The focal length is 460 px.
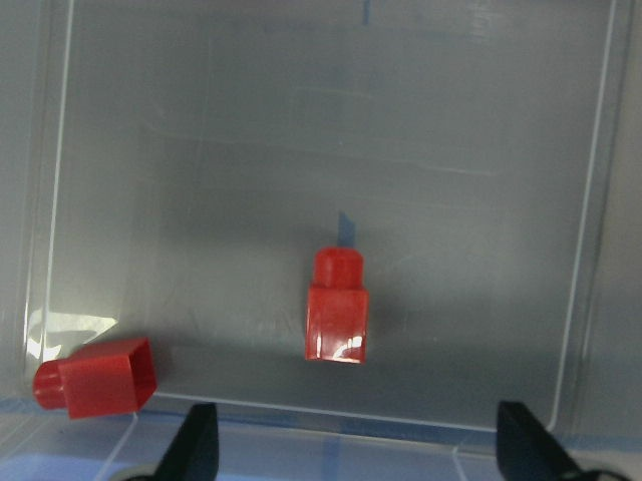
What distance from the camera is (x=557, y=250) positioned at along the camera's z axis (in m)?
0.275

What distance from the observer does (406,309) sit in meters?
0.275

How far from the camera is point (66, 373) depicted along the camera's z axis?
23.7 centimetres

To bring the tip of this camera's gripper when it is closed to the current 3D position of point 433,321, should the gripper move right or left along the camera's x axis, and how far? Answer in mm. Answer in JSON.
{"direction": "right", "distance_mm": 53}

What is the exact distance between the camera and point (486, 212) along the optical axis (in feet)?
0.894

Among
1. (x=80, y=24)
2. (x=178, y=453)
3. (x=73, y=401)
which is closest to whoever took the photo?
(x=178, y=453)

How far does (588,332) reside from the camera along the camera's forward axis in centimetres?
27.8

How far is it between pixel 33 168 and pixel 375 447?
0.255 meters

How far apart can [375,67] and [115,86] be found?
14.8 cm

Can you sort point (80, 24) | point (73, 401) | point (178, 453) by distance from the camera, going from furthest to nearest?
1. point (80, 24)
2. point (73, 401)
3. point (178, 453)

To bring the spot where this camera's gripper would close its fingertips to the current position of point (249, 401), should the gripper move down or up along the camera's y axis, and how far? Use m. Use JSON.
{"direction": "down", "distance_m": 0.037}

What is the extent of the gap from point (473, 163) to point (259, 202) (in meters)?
0.127

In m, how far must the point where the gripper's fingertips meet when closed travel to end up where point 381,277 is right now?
0.121

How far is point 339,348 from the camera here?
0.239 meters

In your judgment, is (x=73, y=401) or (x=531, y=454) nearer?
(x=531, y=454)

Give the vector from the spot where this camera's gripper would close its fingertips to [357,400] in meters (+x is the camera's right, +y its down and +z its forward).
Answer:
(0.008, 0.037, 0.117)

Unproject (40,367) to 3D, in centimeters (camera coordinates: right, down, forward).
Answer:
(-15.4, 6.9, 25.0)

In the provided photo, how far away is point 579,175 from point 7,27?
13.32 inches

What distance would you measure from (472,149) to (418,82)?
0.050 meters

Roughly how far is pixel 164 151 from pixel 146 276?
7.3cm

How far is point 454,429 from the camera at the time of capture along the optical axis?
279 mm

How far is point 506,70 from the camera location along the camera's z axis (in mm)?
267

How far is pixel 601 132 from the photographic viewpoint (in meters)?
0.271

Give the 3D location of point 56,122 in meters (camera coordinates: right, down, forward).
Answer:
(-0.153, -0.067, 0.263)

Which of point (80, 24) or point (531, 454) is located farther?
point (80, 24)

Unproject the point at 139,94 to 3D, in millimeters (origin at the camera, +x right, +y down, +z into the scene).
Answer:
(-105, -83, 263)
